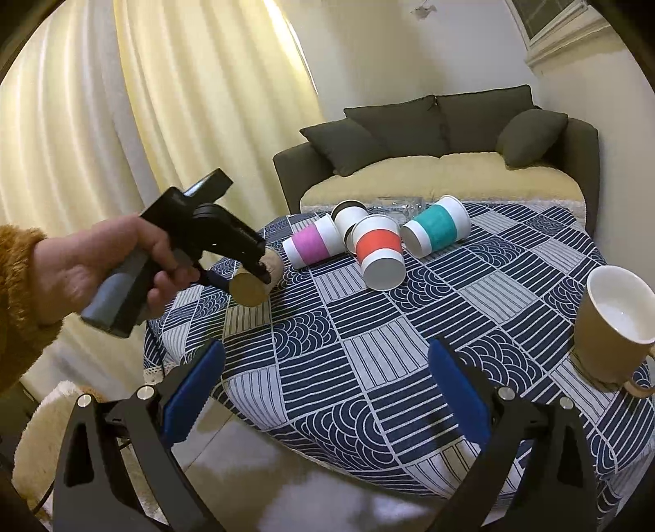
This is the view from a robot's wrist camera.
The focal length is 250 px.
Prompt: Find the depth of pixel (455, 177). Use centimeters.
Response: 74.3 centimeters

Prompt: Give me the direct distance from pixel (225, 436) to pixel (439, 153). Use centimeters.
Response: 149.9 centimeters

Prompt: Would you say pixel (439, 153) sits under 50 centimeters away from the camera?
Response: no

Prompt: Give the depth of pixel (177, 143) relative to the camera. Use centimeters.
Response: 82.0 centimeters

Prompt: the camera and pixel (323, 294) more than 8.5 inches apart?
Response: yes

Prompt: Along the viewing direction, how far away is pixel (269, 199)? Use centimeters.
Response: 129.2 centimeters

